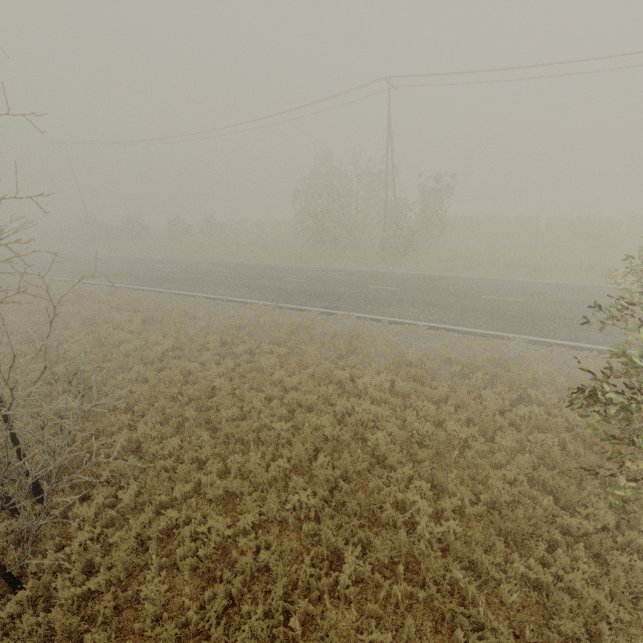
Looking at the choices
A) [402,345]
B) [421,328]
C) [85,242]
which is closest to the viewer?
[402,345]

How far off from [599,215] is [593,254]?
72.3 feet

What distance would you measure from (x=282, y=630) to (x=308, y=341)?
9.41 metres

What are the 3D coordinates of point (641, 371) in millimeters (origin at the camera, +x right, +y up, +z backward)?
(5517, -857, -5543)

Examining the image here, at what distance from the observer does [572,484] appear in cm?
702

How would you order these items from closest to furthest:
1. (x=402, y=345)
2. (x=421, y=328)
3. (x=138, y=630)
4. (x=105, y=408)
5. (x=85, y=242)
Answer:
(x=138, y=630)
(x=105, y=408)
(x=402, y=345)
(x=421, y=328)
(x=85, y=242)

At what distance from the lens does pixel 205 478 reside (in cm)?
749

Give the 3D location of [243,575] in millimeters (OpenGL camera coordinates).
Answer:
(-1430, -4660, -5906)

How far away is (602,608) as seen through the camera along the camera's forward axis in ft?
15.5

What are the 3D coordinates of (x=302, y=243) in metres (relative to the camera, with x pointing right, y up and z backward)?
(-1.84, 7.71, -31.83)

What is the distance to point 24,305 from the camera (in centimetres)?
1988

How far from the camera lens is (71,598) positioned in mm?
5570

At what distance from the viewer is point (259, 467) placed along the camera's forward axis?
7.33 meters

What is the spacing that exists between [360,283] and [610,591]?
15.5 metres

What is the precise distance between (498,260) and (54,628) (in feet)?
82.5

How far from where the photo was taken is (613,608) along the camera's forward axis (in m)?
4.63

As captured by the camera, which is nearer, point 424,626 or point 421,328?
point 424,626

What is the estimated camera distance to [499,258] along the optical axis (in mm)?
21906

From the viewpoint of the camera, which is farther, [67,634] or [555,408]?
[555,408]

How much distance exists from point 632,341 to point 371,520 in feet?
19.5

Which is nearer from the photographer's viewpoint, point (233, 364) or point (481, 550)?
point (481, 550)

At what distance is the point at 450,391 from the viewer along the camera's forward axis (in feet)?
33.3

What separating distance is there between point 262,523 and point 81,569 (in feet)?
11.2
